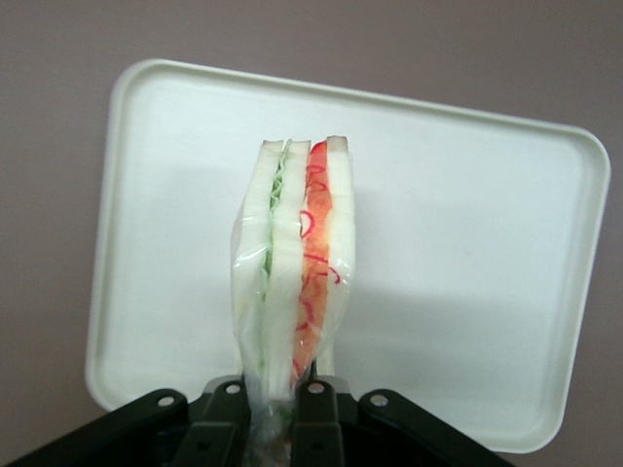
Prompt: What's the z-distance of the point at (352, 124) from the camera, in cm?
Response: 28.7

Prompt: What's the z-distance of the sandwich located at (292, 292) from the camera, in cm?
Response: 13.1

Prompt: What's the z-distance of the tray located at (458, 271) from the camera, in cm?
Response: 30.1

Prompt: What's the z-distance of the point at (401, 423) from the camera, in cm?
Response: 9.9

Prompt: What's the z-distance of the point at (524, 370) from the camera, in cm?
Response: 31.1

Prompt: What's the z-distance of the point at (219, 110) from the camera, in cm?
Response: 28.0

